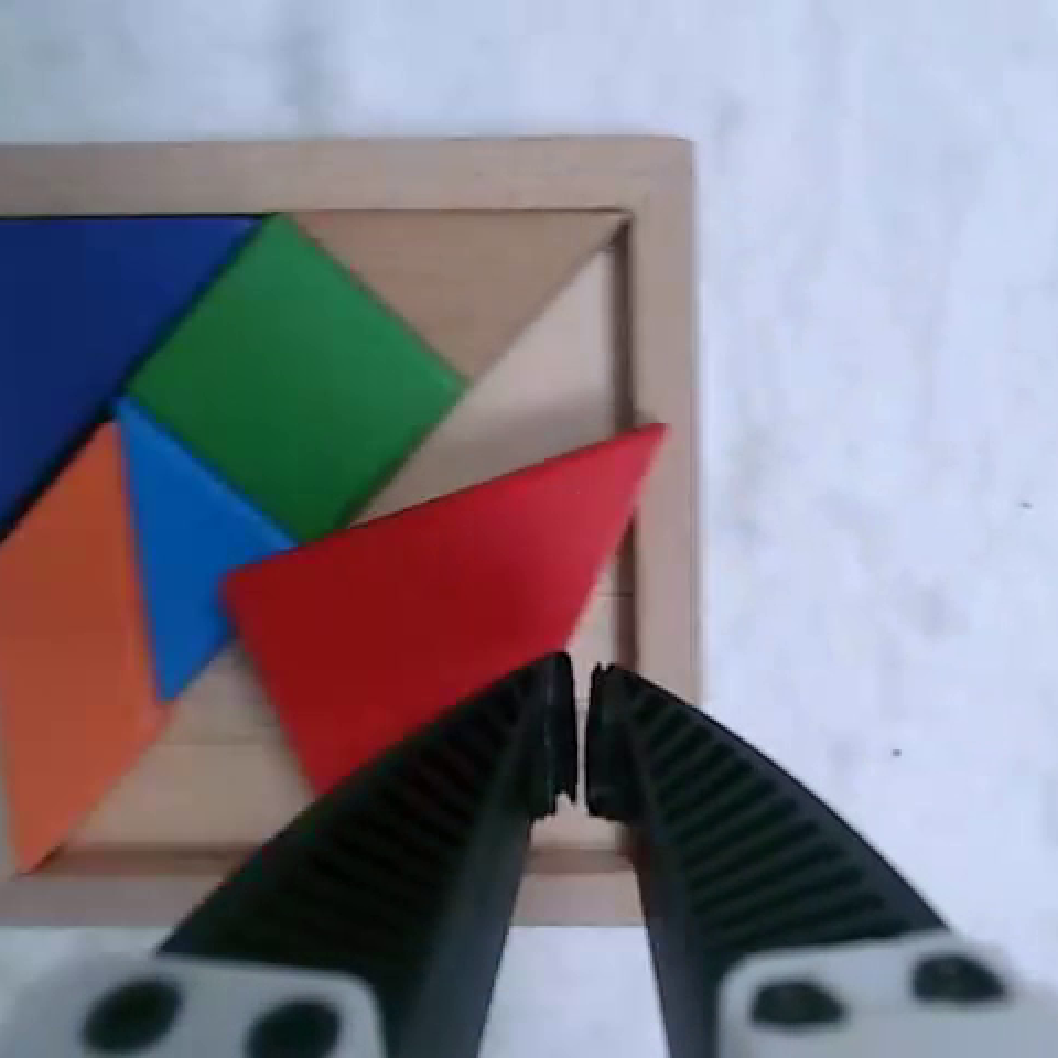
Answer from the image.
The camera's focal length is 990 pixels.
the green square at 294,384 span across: 1.5 in.
